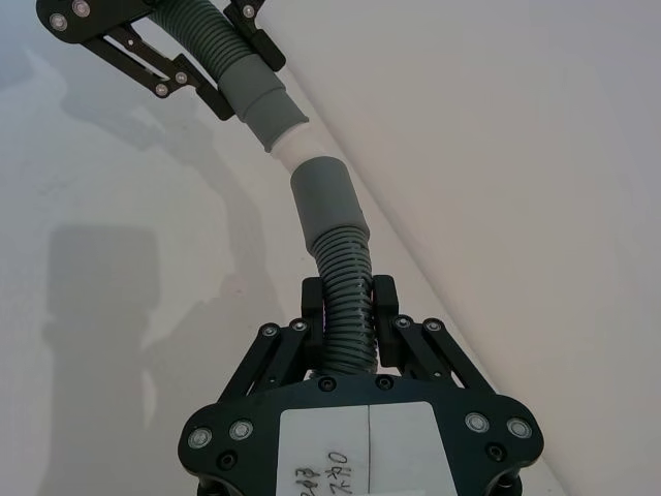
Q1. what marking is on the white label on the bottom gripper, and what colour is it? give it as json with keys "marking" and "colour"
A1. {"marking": "handwriting", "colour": "black"}

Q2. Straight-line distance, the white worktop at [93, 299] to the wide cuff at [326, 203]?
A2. around 116 millimeters

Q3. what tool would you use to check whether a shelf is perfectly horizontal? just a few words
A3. a spirit level

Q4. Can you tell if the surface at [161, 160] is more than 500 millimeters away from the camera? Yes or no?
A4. no

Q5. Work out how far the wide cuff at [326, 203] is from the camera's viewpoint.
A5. around 166 millimeters

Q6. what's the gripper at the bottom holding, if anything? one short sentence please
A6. it's holding a grey-green ribbed hose between its fingers.

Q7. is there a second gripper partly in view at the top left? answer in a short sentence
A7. yes, part of another black gripper shows at the top left.

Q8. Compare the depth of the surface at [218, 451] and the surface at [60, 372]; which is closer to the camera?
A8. the surface at [218, 451]

